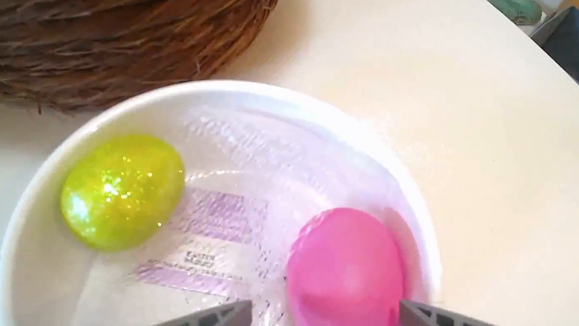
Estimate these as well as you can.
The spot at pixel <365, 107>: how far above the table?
roughly 0.0cm

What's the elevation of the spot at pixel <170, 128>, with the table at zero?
roughly 4.3cm

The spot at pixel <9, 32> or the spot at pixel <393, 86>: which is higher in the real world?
the spot at pixel <9, 32>

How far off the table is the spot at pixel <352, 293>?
roughly 5.2cm

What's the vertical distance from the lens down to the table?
roughly 17.2cm

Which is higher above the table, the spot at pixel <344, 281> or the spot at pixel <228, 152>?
the spot at pixel <344, 281>

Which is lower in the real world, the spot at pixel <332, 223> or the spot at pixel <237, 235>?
the spot at pixel <237, 235>

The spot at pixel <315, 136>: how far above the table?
roughly 4.5cm

